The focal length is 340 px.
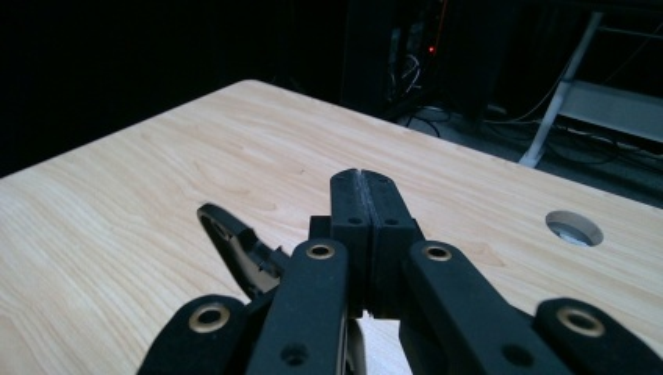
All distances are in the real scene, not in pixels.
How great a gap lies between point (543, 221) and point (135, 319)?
1.250 feet

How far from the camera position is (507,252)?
310mm

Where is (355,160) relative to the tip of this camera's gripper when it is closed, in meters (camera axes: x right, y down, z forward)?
(0.022, -0.040, 0.313)

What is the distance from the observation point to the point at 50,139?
0.724m

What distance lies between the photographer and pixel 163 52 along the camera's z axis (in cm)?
86.7

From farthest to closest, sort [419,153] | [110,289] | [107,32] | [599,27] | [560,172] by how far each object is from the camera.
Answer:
[560,172]
[599,27]
[107,32]
[419,153]
[110,289]

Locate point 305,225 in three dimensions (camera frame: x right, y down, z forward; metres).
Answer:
(-0.025, 0.038, 0.337)

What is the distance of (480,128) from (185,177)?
1613 millimetres

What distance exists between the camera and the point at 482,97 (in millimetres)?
1513

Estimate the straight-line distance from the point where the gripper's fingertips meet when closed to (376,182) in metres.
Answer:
0.011

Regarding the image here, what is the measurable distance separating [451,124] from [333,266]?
5.946ft

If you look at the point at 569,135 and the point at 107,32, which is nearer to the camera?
the point at 107,32

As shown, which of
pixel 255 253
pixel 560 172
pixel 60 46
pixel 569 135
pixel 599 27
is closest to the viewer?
pixel 255 253

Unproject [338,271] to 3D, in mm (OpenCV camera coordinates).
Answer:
(1, 17, 67)

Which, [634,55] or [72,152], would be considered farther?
[634,55]

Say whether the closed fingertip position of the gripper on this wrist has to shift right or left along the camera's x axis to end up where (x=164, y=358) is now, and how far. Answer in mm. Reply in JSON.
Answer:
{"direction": "left", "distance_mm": 33}

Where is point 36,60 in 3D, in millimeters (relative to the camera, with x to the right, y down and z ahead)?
(-582, -252, 668)

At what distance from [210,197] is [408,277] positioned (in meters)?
0.333

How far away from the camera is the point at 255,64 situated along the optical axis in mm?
1141

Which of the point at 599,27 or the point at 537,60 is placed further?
the point at 537,60

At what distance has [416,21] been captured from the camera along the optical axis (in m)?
1.667

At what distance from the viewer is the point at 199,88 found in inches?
38.85

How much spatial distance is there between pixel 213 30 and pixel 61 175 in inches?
28.13

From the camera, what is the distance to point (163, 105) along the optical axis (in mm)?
910

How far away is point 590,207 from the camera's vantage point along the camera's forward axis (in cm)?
36.1

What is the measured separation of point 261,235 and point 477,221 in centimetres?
21.5

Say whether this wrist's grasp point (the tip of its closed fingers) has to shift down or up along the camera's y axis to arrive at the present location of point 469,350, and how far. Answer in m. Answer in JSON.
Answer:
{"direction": "down", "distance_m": 0.017}
